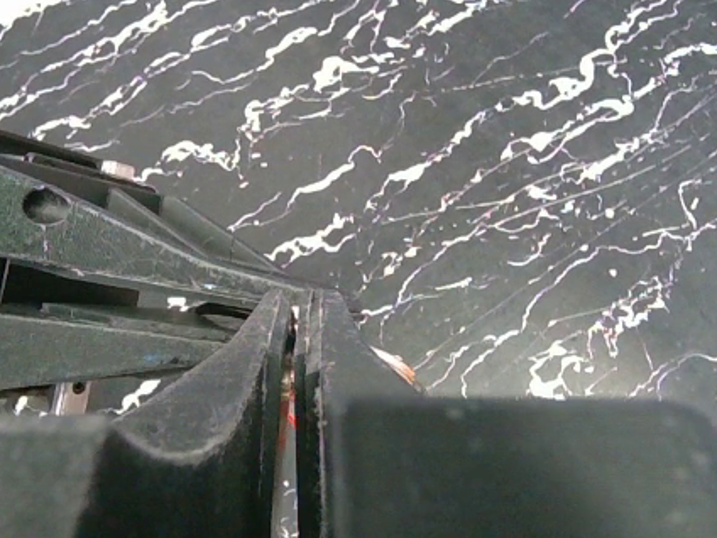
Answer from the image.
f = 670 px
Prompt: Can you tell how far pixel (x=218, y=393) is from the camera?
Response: Roughly 3.4 inches.

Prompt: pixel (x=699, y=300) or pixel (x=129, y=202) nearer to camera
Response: Pixel (x=129, y=202) is in front.

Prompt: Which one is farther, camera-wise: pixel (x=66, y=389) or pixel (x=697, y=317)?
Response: Pixel (x=697, y=317) is more distant.

